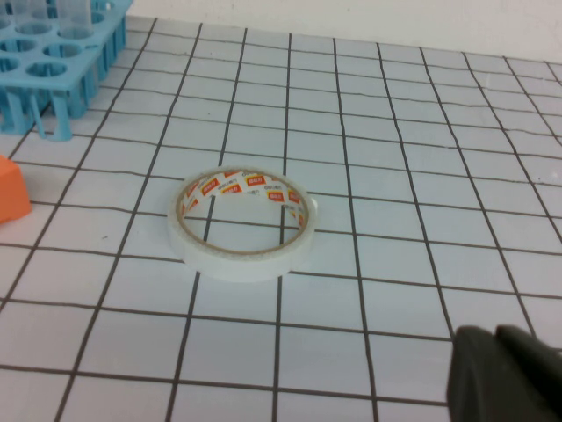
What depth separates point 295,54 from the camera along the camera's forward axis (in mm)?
531

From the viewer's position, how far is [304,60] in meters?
0.525

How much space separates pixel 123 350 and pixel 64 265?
0.224 ft

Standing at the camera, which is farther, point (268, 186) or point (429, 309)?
point (268, 186)

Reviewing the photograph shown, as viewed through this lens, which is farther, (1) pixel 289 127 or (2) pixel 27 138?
(1) pixel 289 127

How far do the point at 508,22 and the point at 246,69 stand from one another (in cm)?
28.8

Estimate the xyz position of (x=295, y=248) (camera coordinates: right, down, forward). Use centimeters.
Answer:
(1.3, 1.9, 31.0)

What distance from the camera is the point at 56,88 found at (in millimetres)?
359

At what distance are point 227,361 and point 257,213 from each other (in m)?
0.113

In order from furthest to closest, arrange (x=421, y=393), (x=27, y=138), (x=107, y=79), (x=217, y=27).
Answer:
(x=217, y=27) > (x=107, y=79) > (x=27, y=138) > (x=421, y=393)

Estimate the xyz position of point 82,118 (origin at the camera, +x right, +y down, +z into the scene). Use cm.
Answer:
(-14.7, -7.6, 41.1)

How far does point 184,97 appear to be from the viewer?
451 millimetres

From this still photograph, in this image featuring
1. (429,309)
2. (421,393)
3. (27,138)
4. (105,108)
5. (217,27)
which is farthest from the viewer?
(217,27)

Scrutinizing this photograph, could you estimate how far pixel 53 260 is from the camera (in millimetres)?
303

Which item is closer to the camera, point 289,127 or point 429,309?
point 429,309

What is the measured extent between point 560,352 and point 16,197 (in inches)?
12.77

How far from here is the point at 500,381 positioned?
88 millimetres

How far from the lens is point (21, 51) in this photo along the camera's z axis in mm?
406

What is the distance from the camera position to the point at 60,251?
30.9 cm

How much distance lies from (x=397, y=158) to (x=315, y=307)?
0.170m

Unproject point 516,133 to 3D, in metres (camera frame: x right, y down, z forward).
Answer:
(0.212, -0.073, 0.468)

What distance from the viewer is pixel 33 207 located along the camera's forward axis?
334 millimetres

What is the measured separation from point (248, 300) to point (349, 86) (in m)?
0.274
